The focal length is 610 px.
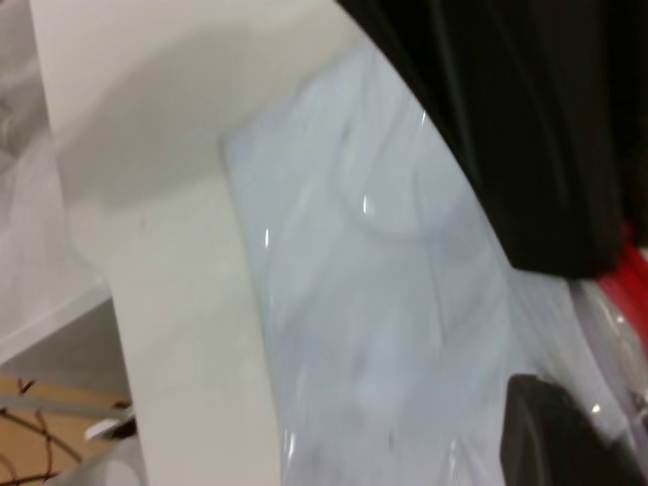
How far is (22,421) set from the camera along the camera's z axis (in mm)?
1030

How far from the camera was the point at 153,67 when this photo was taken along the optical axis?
44.7cm

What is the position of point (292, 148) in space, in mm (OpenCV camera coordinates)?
(-16, -60, 366)

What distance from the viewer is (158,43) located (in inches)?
17.81

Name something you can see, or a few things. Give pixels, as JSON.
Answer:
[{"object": "bag", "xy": [385, 305]}]

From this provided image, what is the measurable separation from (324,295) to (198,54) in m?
0.212

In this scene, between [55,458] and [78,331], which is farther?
[55,458]

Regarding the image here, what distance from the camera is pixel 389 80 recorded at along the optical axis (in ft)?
1.126

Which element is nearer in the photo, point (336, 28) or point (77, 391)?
point (336, 28)

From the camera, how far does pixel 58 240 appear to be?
818 mm

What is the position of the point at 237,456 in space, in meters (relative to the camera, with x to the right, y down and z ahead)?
(-0.043, 0.109, 0.326)

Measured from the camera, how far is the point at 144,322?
0.382m

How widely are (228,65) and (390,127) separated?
141 mm

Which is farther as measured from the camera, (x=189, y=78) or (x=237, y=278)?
(x=189, y=78)

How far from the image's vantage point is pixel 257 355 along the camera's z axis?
0.337 m

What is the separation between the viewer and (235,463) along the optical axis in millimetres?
325

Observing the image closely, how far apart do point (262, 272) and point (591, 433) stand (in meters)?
0.268

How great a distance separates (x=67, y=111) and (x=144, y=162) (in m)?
0.105
